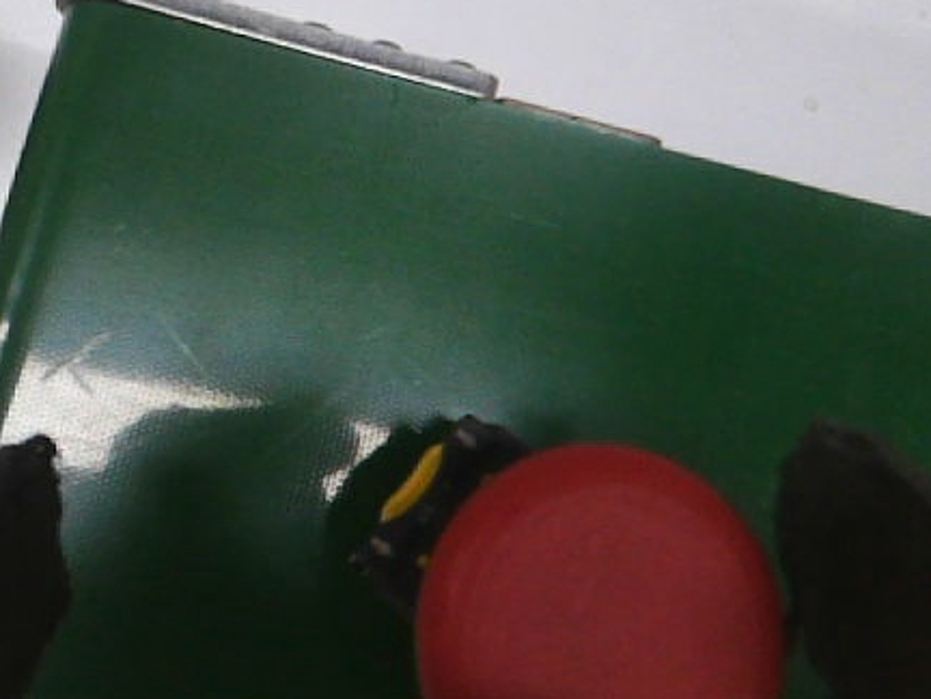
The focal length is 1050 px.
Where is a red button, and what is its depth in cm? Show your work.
Pixel: (600, 624)
Edge pixels: (417, 637), (783, 637)
Span in pixels = 783 - 417 = 366 px
Actual span: about 4.1 cm
Depth = focal length * actual span / span in pixels = 1050 * 4.1 / 366 = 11.8 cm
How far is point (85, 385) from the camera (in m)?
0.18
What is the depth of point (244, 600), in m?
0.17
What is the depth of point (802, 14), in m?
0.28
